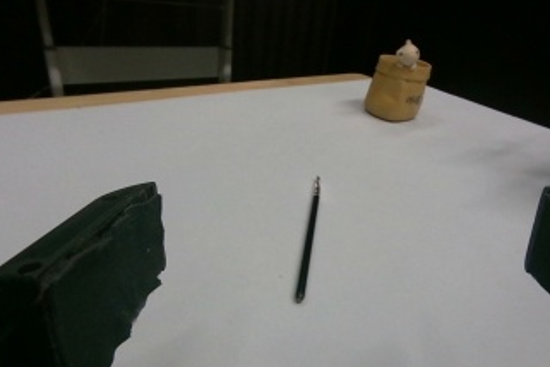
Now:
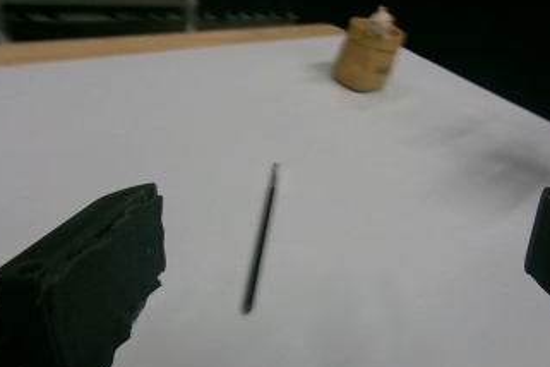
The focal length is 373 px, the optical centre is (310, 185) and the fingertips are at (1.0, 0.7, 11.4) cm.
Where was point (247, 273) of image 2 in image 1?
[298, 268]
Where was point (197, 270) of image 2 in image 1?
[246, 264]
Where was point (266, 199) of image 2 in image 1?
[311, 206]
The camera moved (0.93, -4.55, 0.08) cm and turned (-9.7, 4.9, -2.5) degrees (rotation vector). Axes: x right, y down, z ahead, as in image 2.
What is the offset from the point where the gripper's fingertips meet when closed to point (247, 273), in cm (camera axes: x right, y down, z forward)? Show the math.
Same point in image 1: (298, 268)
Lens distortion: small
Corrected for the turn = (298, 268) rotated by (9.7, -4.9, 2.5) degrees = (264, 203)
Parallax in y = 203 - 273 = -70 px
Pixels from centre = 203 - 185 = 18 px
Depth = (focal length * move down - pixels from centre * move ahead) / parallax = (373 * (-4.55) - 18 * 0.08) / (-70) = (-1697.15 - 1.44) / (-70) = -1698.59 / (-70) = 24.3 cm
Right of the camera = (x - centre x) * depth / focal length = (247 - 310) * 24.3 / 373 = -4.1 cm
Down from the camera = (y - centre y) * depth / focal length = (273 - 185) * 24.3 / 373 = 5.7 cm
Offset = (right, down, depth) - fingertips = (-4.1, 5.7, 24.3) - (1.0, 0.7, 11.4) = (-5.1, 5.0, 12.9) cm
Would closing now pinch that exact spot? no
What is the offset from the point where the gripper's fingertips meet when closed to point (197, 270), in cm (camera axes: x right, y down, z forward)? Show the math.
Same point in image 1: (246, 264)
Lens distortion: small
Corrected for the turn = (246, 264) rotated by (9.7, -4.9, 2.5) degrees = (212, 197)
Parallax in y = 197 - 270 = -73 px
Pixels from centre = 197 - 185 = 12 px
Depth = (focal length * move down - pixels from centre * move ahead) / parallax = (373 * (-4.55) - 12 * 0.08) / (-73) = (-1697.15 - 0.96) / (-73) = -1698.11 / (-73) = 23.3 cm
Right of the camera = (x - centre x) * depth / focal length = (197 - 310) * 23.3 / 373 = -7.1 cm
Down from the camera = (y - centre y) * depth / focal length = (270 - 185) * 23.3 / 373 = 5.3 cm
Offset = (right, down, depth) - fingertips = (-7.1, 5.3, 23.3) - (1.0, 0.7, 11.4) = (-8.1, 4.6, 11.9) cm
Would closing now pinch that exact spot? no
